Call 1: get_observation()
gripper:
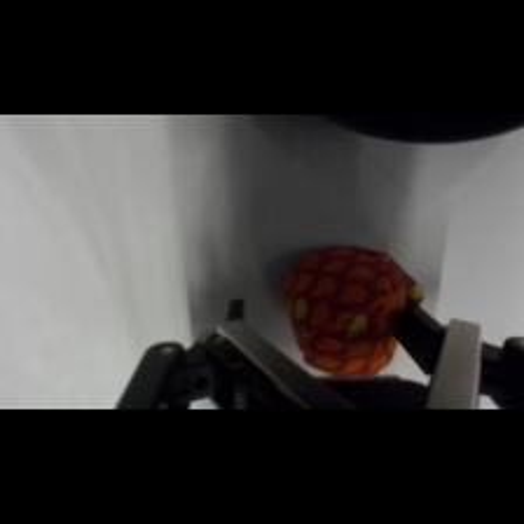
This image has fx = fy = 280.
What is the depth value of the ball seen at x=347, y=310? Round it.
13 cm
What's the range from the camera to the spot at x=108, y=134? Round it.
14 cm
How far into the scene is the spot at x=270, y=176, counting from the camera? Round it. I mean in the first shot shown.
15 cm
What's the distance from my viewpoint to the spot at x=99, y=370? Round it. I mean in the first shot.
18 cm
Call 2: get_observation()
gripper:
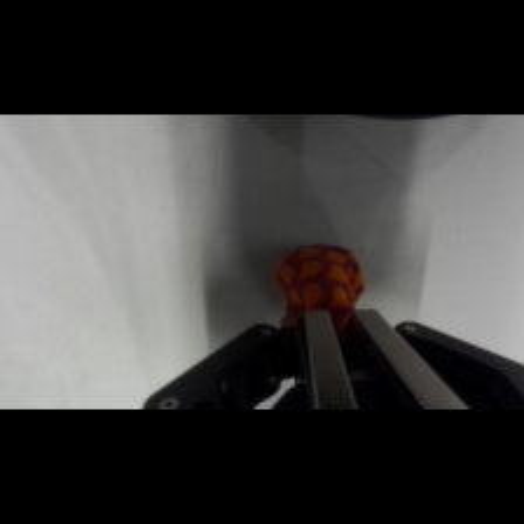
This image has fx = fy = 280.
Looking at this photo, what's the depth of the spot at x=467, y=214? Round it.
16 cm
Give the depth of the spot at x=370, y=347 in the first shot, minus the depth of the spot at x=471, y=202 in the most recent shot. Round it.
-3 cm
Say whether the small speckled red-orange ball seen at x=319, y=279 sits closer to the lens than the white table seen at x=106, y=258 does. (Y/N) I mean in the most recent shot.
Y
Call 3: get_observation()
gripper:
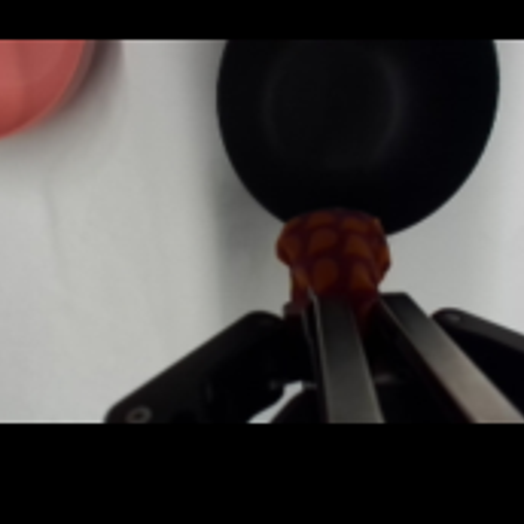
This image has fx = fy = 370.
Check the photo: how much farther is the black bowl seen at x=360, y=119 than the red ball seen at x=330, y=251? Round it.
15 cm
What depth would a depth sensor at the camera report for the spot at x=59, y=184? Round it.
29 cm
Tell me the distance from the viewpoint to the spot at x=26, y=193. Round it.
30 cm
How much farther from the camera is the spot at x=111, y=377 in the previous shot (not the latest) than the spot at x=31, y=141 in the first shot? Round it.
4 cm
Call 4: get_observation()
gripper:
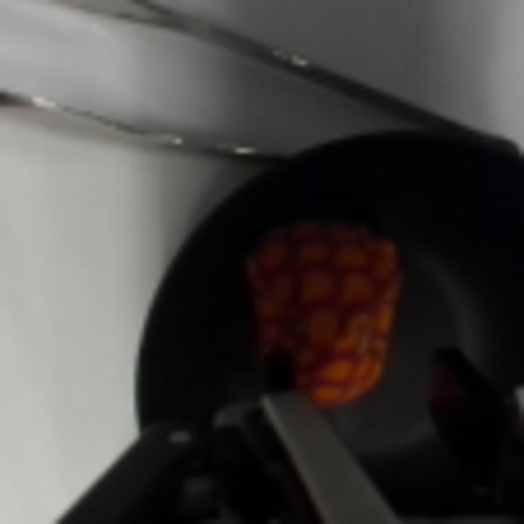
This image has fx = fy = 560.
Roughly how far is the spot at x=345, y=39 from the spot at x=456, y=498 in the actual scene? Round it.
20 cm
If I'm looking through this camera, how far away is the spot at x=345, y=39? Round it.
23 cm
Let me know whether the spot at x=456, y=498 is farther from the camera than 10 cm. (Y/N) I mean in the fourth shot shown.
Y
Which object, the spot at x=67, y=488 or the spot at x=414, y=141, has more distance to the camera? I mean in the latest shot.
the spot at x=67, y=488
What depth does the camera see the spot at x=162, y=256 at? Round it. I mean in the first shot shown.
16 cm
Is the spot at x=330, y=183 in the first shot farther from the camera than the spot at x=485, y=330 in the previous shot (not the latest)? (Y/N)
Y
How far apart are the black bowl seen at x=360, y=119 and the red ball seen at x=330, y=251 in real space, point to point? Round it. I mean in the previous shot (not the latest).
19 cm
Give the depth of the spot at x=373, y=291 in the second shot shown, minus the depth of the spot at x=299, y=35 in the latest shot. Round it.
-6 cm
